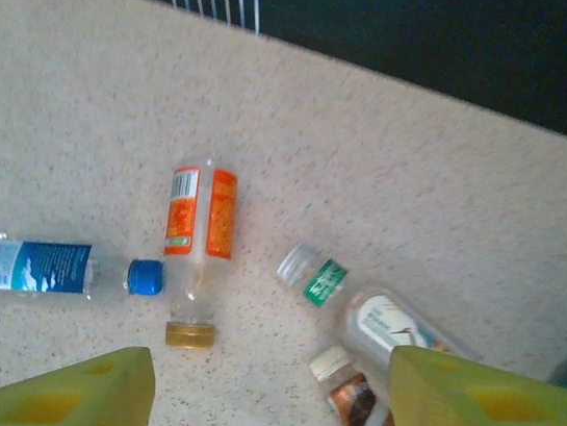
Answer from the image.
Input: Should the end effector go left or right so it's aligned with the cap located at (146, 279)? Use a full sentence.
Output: In this image, the cap located at (146, 279) sits on the gripper's left.
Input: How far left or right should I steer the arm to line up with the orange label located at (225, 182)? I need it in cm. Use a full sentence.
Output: The arm's lateral step to align the jaws with the orange label located at (225, 182) is 3.6 centimeters left.
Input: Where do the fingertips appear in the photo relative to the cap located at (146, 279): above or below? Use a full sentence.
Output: In the photo, the fingertips are below the cap located at (146, 279).
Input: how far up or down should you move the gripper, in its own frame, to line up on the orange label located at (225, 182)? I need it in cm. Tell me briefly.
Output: Move the gripper 5.7 centimeters down.
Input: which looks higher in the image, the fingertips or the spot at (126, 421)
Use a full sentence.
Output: The fingertips are higher in the image.
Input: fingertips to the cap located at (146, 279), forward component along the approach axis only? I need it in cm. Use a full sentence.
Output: Along the tool axis, the cap located at (146, 279) sits beyond the tool tip by 21.2 centimeters.
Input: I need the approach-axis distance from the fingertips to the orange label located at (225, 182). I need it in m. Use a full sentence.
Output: The orange label located at (225, 182) lies ahead of the gripper tips, along the gripper axis, by 0.258 meters.
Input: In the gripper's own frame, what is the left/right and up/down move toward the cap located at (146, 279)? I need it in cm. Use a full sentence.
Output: It's 10.1 centimeters left and 12.6 centimeters down in the gripper's frame.
